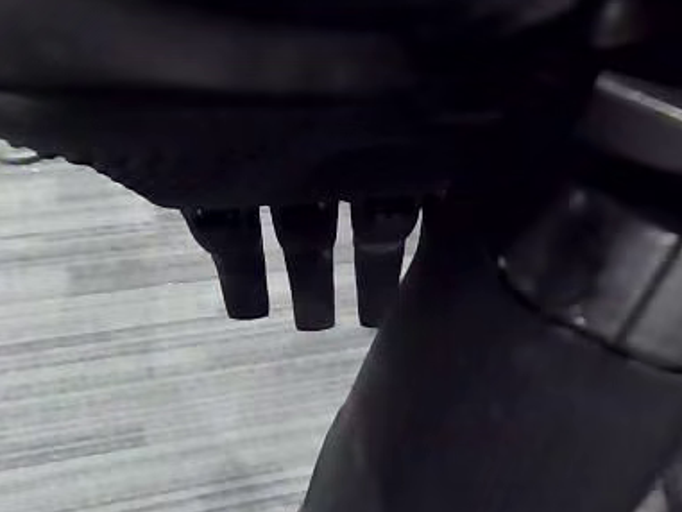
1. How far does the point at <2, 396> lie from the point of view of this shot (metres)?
0.581 m
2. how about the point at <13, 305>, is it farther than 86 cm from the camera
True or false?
False
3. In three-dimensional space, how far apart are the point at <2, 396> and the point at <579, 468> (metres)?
0.662 m
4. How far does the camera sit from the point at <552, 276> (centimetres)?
5.8 cm
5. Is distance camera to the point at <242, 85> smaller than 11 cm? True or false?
True
